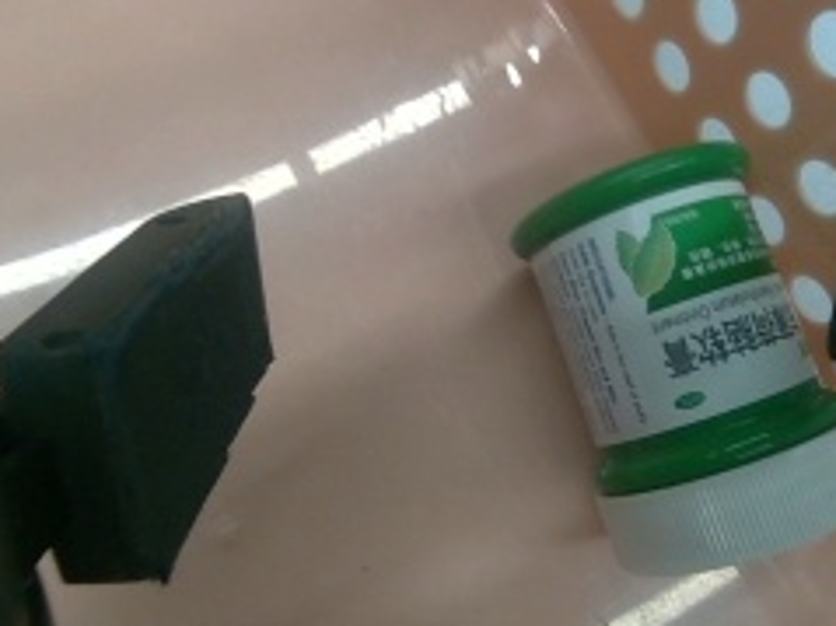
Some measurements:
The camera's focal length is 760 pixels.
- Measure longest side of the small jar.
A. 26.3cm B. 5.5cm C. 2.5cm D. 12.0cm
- B
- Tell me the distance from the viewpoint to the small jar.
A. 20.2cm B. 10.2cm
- B
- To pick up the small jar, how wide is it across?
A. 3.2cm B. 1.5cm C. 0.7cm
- A
